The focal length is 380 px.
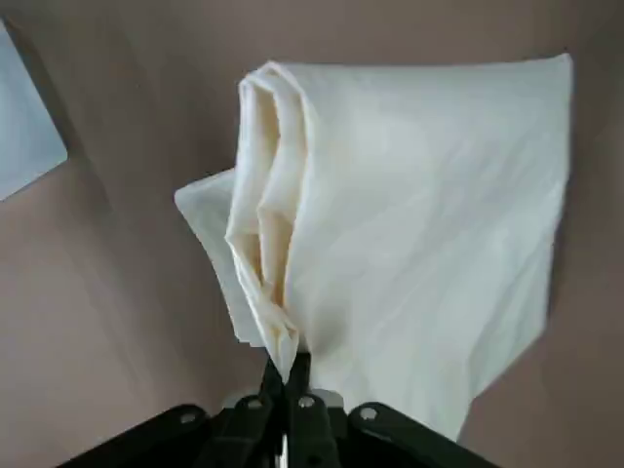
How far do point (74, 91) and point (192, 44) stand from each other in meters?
0.203

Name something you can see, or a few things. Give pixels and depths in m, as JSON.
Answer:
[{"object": "bunched cloth", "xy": [409, 215], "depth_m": 0.192}]

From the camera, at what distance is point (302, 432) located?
9.3cm

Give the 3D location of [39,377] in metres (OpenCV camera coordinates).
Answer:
(-0.560, 0.291, 0.767)

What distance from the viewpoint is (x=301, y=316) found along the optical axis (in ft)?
0.500

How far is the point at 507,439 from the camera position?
17.24 inches

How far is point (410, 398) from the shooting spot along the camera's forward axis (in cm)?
23.7

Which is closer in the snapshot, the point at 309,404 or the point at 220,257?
the point at 309,404

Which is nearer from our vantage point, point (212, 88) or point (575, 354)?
point (575, 354)

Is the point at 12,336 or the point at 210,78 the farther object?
the point at 12,336

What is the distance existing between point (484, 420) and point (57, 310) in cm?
70.5

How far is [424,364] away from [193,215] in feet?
1.158

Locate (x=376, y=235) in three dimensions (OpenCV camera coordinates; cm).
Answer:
(3.0, 0.0, 17.9)

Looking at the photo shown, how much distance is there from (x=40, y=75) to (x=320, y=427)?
2.094 ft

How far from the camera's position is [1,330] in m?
0.760

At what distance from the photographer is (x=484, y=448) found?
452mm

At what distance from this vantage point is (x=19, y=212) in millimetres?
627

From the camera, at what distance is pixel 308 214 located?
149mm
